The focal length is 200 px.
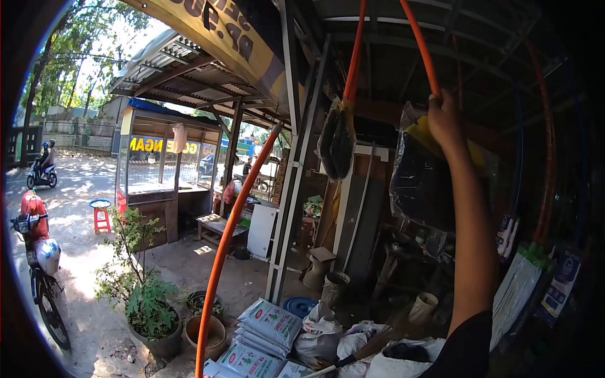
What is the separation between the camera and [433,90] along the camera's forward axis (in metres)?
0.262

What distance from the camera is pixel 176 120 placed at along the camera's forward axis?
236.3cm

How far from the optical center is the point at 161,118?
7.030ft

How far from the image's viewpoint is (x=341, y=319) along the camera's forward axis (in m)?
1.969

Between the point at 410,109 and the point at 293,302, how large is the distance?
5.879 ft

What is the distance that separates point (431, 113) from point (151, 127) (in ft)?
10.170

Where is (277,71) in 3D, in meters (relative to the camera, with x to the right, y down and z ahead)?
(-0.152, -0.690, 0.959)

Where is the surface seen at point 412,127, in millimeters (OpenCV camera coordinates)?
(168, -98, 255)

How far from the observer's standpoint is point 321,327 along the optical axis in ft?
3.447

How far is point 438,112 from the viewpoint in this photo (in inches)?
8.94

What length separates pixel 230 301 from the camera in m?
1.843

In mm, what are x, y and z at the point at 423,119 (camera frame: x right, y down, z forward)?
(196, -118, 259)

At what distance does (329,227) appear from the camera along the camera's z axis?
8.648 feet

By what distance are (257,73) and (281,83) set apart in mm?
209

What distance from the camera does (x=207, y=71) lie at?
1790 millimetres
